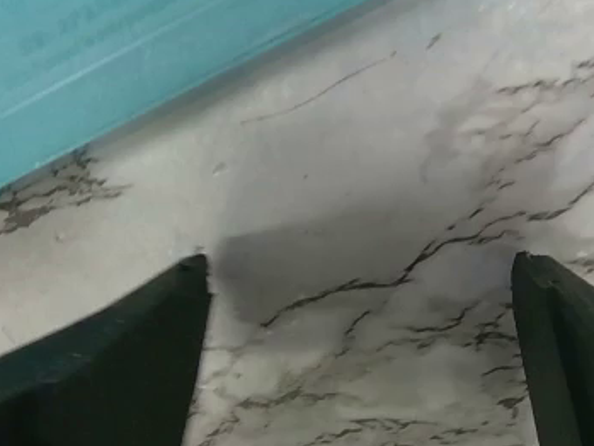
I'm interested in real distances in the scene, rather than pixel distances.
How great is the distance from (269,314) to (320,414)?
2.9 cm

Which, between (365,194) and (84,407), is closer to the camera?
(84,407)

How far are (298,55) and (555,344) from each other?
0.267 ft

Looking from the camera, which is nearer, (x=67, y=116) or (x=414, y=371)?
(x=67, y=116)

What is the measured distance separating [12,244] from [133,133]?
0.04m

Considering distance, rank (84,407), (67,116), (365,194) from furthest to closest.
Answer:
(365,194), (67,116), (84,407)

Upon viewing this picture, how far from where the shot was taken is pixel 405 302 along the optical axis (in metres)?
0.16

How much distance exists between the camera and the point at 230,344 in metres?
0.17

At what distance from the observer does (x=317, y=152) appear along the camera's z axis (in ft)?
0.50

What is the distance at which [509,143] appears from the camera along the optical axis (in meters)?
0.14

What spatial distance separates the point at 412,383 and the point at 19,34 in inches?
4.44

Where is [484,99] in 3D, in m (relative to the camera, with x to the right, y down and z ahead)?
(0.041, -0.027, 0.143)

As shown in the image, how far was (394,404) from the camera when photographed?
0.540 feet

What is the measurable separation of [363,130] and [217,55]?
42mm

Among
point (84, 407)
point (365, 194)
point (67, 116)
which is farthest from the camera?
point (365, 194)

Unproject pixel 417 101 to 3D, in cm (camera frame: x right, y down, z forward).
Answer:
(2.7, -2.7, 14.6)

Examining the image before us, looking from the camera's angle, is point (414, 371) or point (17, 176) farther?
point (414, 371)

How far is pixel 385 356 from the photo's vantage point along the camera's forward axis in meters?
0.16

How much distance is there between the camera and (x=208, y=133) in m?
0.16

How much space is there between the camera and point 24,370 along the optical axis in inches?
3.65

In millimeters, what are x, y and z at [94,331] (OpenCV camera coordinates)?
(-30, 16, 108)

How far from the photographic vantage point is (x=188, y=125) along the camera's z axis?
157 mm

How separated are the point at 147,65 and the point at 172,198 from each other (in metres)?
0.04
